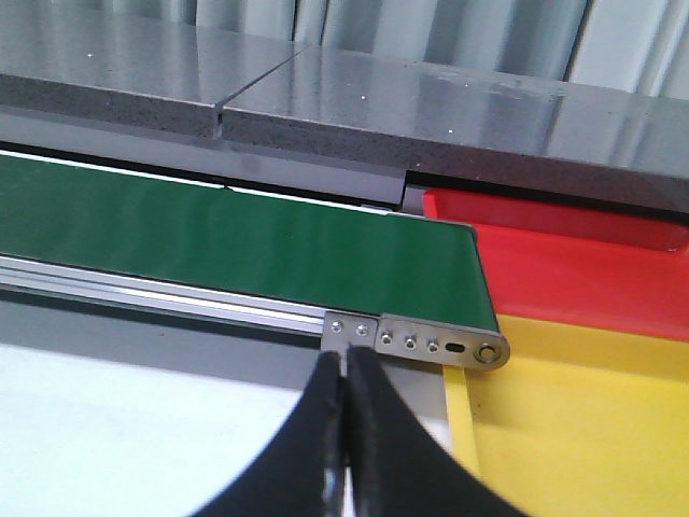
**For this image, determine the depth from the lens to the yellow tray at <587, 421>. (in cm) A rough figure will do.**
36 centimetres.

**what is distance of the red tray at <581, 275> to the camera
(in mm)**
544 millimetres.

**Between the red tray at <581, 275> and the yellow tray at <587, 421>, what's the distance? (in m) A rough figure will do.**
0.22 metres.

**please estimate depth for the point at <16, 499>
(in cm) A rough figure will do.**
27 centimetres.

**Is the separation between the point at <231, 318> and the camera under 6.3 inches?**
No.

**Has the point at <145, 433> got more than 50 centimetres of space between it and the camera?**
No.

